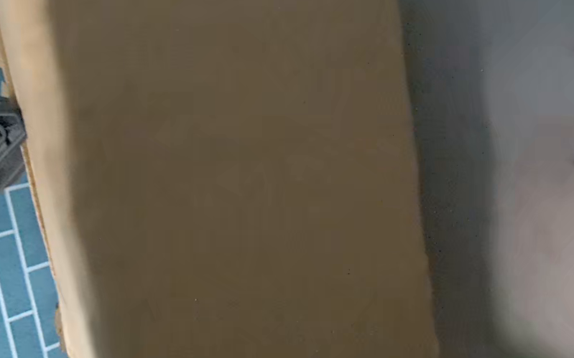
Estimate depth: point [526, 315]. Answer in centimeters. Approx. 9.6 centimeters.
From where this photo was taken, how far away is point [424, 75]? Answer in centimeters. Approx. 10.2 centimeters.
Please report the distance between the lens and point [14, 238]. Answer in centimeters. Approx. 77.1 centimeters.
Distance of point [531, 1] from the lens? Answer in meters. Approx. 0.080 meters.
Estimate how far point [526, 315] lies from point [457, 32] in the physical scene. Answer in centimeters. Approx. 5.2 centimeters.
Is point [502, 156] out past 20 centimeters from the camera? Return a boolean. False
